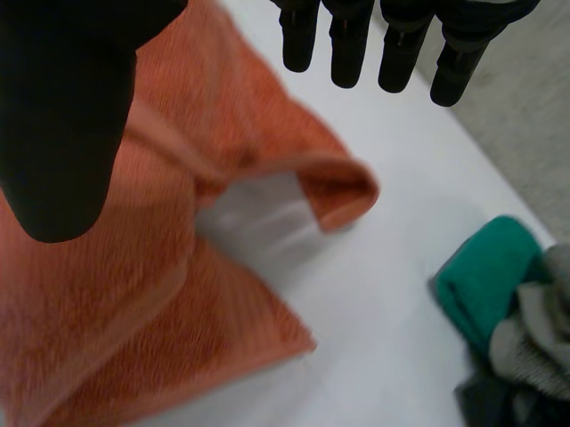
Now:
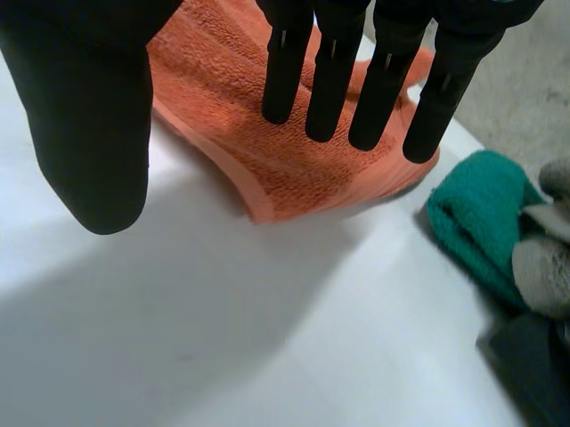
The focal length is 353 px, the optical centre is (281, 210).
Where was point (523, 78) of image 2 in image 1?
[564, 141]
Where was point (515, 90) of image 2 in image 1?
[554, 150]
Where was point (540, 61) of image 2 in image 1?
out of view
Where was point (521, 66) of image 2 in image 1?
[563, 130]
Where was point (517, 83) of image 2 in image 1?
[558, 144]
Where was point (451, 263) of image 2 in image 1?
[448, 326]
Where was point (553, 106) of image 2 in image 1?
out of view
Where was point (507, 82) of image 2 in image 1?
[548, 142]
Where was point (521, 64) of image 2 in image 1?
[564, 128]
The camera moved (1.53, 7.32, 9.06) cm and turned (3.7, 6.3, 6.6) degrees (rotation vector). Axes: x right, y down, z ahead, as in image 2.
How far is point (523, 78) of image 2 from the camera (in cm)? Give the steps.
In image 1: (564, 141)
Lens distortion: small
Corrected for the turn = (564, 141) rotated by (-3.7, -6.3, -6.6) degrees = (495, 142)
Disparity in y = 142 − 78 = 64 px
Pixels from centre = 142 − 210 = -68 px
Depth = (focal length × move down − pixels from centre × move ahead) ÷ disparity = (353 × 7.32 − (-68) × 9.06) ÷ 64 = (2583.96 − (-616.08)) ÷ 64 = 3200.04 ÷ 64 = 50.0 cm
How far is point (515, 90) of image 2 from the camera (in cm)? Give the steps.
In image 1: (554, 150)
Lens distortion: small
Corrected for the turn = (554, 150) rotated by (-3.7, -6.3, -6.6) degrees = (488, 150)
Disparity in y = 150 − 90 = 60 px
Pixels from centre = 150 − 210 = -60 px
Depth = (focal length × move down − pixels from centre × move ahead) ÷ disparity = (353 × 7.32 − (-60) × 9.06) ÷ 60 = (2583.96 − (-543.6)) ÷ 60 = 3127.56 ÷ 60 = 52.1 cm
